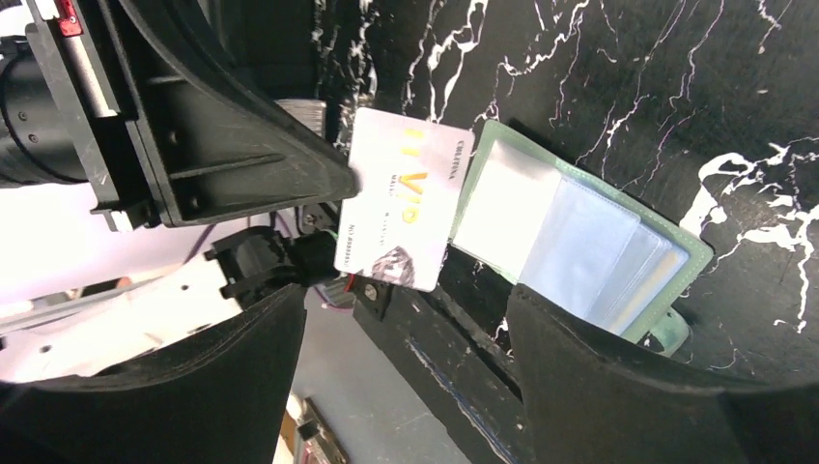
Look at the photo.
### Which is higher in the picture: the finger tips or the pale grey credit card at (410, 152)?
In the picture, the pale grey credit card at (410, 152) appears higher than the finger tips.

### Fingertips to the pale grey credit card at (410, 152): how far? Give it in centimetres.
Around 7.0 centimeters to the pale grey credit card at (410, 152).

